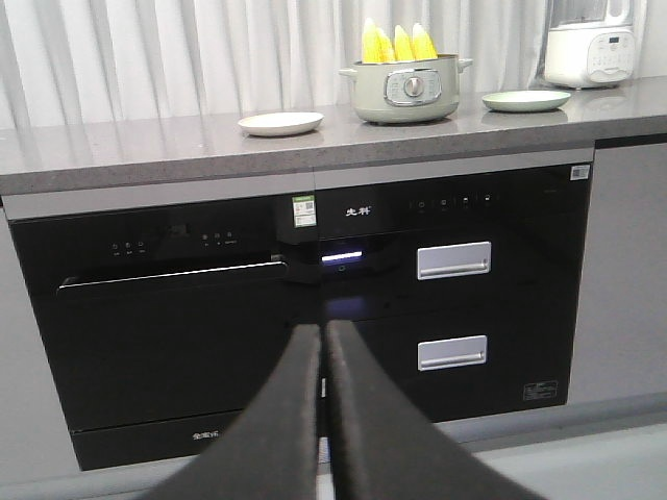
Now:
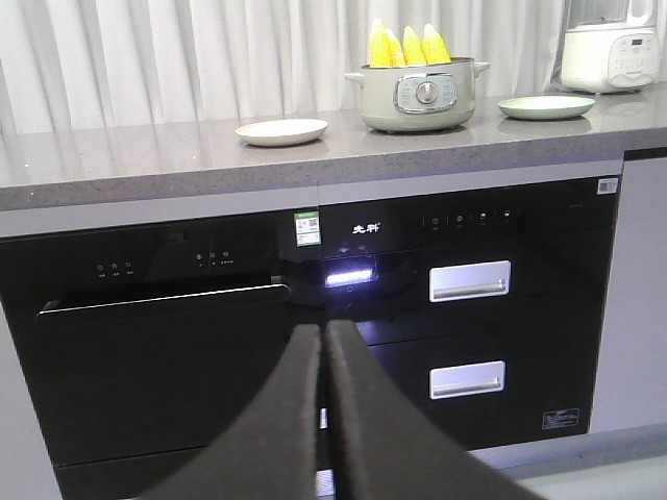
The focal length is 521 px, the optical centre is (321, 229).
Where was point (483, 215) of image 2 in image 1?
[465, 199]
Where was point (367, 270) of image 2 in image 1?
[359, 250]
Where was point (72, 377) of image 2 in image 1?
[88, 348]
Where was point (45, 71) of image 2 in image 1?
[57, 67]
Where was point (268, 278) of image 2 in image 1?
[268, 257]
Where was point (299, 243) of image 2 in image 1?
[297, 224]
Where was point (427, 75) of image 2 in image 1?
[415, 70]
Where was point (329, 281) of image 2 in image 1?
[324, 261]
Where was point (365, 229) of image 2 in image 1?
[357, 212]
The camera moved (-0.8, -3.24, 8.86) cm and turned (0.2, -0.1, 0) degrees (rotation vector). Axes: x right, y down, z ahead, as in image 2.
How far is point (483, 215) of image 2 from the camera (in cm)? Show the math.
Same point in image 1: (465, 199)
Lens distortion: small
Corrected for the turn = (465, 199) rotated by (-0.2, 0.1, 0) degrees = (466, 201)
Disparity in x = 466 - 483 = -17 px
Pixels from centre = 466 - 321 = 145 px
Depth = (focal length * move right - pixels from centre * move ahead) / disparity = (521 * (-0.8) - 145 * 8.86) / (-17) = (-416.8 - 1284.7) / (-17) = -1701.5 / (-17) = 100.1 cm
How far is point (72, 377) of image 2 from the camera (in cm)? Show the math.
Same point in image 1: (88, 348)
Lens distortion: small
Corrected for the turn = (88, 348) rotated by (-0.2, 0.1, 0) degrees = (89, 350)
Disparity in y = 350 - 377 = -27 px
Pixels from centre = 350 - 229 = 121 px
Depth = (focal length * move down - pixels from centre * move ahead) / disparity = (521 * (-3.24) - 121 * 8.86) / (-27) = (-1688.04 - 1072.06) / (-27) = -2760.1 / (-27) = 102.2 cm
